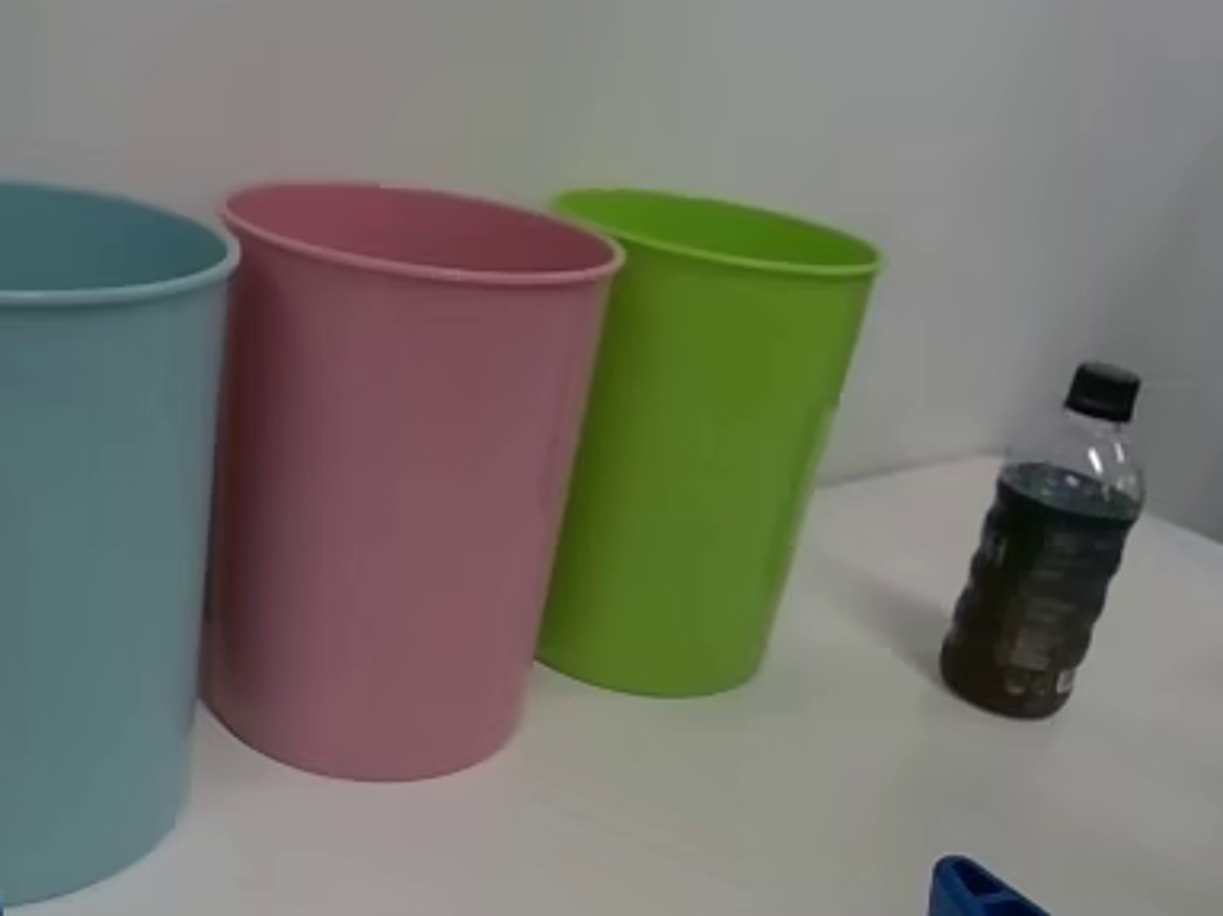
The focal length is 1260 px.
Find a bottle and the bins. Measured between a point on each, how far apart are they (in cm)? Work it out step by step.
Bottle: pixel (1039, 547), depth ~ 60.9 cm
Bins: pixel (394, 470), depth ~ 45.8 cm
Difference across the image ~ 30.5 cm
Depth difference = 60.9 - 45.8 = 15.1 cm
Total distance = sqrt(difference across the image**2 + depth difference**2) = sqrt(30.5**2 + 15.1**2) = 34.0 cm
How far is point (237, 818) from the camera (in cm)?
48.2
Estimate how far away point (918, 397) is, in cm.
93.3
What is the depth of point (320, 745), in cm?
50.8
